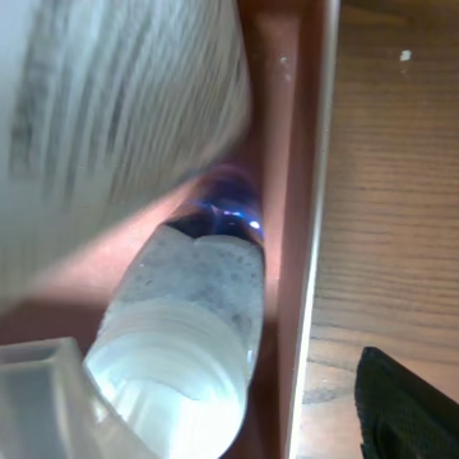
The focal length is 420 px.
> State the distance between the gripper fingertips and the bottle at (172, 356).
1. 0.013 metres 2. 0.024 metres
1.
